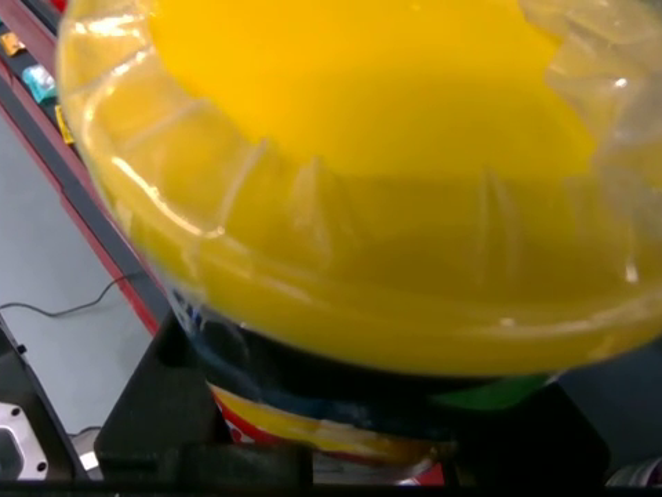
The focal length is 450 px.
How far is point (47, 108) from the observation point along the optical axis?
95.8cm

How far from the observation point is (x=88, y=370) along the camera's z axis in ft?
3.73

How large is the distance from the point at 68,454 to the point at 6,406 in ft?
0.24

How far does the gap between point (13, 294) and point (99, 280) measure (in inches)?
10.21

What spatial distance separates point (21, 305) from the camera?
48.00 inches

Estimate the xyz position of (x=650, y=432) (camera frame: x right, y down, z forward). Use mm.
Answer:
(177, 103, 275)

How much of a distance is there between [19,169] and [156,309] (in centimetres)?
79.8

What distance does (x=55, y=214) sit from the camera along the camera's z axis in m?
1.36

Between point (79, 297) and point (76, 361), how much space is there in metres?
0.18

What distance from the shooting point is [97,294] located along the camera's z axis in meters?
1.24

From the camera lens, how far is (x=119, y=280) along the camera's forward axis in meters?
1.21

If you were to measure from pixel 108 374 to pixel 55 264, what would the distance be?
1.310 ft

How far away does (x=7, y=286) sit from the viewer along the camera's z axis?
1.25 metres

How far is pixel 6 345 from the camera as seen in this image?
0.42 metres

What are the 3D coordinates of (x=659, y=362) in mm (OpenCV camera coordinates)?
(198, 69, 298)

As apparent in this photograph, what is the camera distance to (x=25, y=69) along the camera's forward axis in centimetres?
101.8

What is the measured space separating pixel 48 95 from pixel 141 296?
0.53m

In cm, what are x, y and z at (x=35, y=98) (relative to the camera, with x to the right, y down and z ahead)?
(-66.4, -33.7, 96.0)
